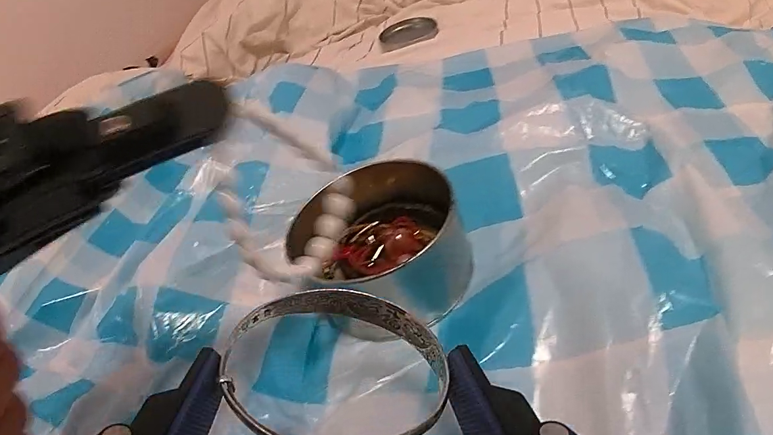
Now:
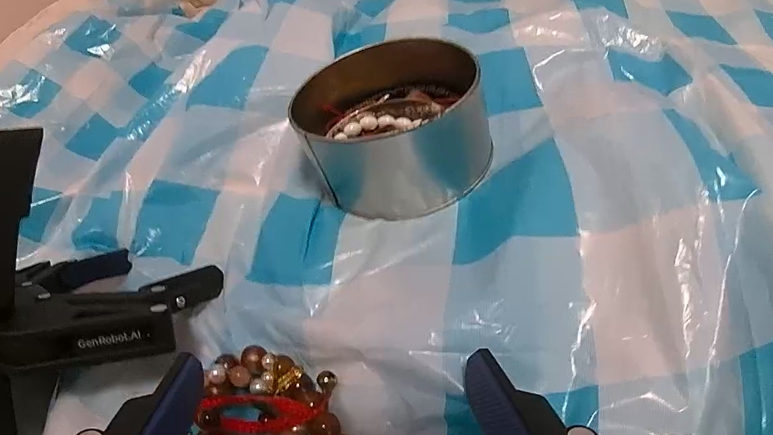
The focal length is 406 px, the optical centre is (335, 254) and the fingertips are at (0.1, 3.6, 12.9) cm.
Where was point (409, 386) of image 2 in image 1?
out of view
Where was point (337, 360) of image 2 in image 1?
out of view
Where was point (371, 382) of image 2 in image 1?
out of view
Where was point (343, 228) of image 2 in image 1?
[337, 349]
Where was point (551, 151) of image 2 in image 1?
[524, 272]
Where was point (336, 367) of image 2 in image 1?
out of view
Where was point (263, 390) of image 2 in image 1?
out of view
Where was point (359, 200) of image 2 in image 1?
[351, 322]
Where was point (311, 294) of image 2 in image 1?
[310, 410]
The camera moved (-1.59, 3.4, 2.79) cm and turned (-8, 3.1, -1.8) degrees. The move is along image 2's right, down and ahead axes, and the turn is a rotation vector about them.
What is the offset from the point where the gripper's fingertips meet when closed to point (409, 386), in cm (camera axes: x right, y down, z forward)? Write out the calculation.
In image 1: out of view, so can't triangulate
Depth by eye ≈ 13.3 cm
Right of the camera ≈ 2.5 cm
Down from the camera ≈ 4.6 cm
From the fingertips = (right, down, depth) - fingertips = (2.5, 4.6, 13.3) - (0.1, 3.6, 12.9) = (2.4, 1.0, 0.4) cm
Would the fingertips close on that exact spot? maybe
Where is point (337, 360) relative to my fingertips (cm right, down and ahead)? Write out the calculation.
In image 1: out of view, so can't triangulate
Depth by eye ≈ 15.1 cm
Right of the camera = (x - centre x) × depth / focal length = (337 - 335) × 15.1 / 406 = 0.1 cm
Down from the camera = (y - centre y) × depth / focal length = (360 - 254) × 15.1 / 406 = 3.9 cm
From the fingertips = (right, down, depth) - fingertips = (0.1, 3.9, 15.1) - (0.1, 3.6, 12.9) = (0.0, 0.3, 2.2) cm
Would the fingertips close on that exact spot? no
